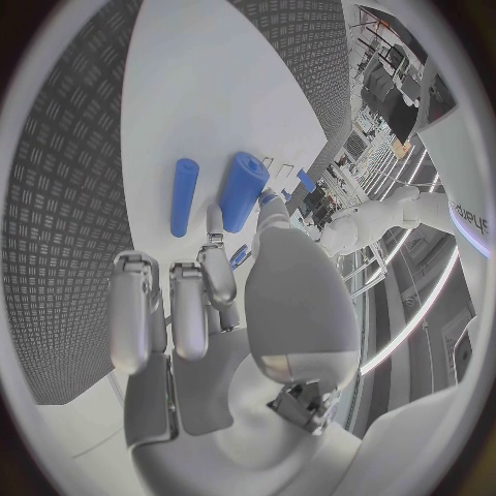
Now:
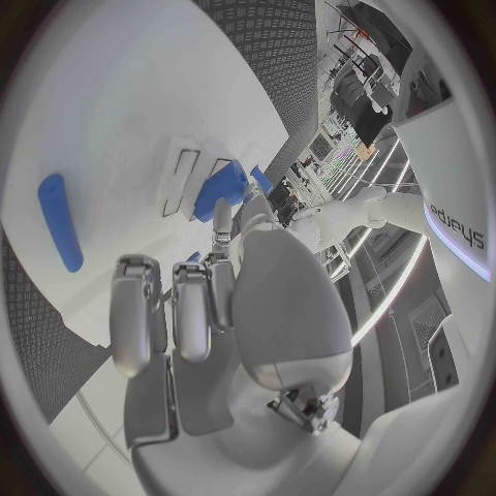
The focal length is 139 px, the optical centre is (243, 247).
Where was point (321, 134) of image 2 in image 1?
[355, 132]
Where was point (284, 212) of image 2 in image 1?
[319, 213]
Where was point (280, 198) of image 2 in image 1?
[315, 200]
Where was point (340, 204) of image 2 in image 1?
[376, 204]
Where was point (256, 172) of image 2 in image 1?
[302, 173]
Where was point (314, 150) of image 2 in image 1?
[349, 149]
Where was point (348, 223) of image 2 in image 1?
[384, 224]
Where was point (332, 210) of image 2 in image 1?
[368, 210]
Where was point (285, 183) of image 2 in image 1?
[320, 184]
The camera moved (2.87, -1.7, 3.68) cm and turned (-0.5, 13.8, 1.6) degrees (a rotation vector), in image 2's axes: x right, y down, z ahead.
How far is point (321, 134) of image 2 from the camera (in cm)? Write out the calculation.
In image 1: (355, 132)
Lens distortion: too large to triangulate
Estimated depth ≈ 190.9 cm
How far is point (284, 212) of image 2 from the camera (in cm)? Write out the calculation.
In image 1: (319, 213)
Lens distortion: too large to triangulate
Estimated depth ≈ 190.0 cm
